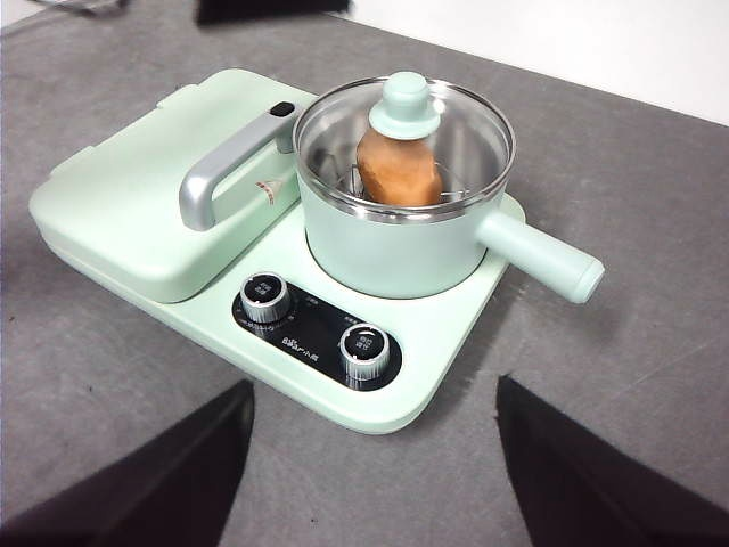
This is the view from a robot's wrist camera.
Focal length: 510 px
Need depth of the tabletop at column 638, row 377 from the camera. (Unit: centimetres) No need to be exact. 41 cm
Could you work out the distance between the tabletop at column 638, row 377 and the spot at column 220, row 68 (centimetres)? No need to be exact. 63 cm
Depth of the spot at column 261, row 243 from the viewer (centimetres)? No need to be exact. 42 cm
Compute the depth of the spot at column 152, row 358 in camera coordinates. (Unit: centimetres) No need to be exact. 42 cm
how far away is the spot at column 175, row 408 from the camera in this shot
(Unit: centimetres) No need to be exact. 39 cm
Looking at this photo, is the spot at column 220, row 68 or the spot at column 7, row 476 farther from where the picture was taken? the spot at column 220, row 68
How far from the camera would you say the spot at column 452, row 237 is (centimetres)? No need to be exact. 34 cm
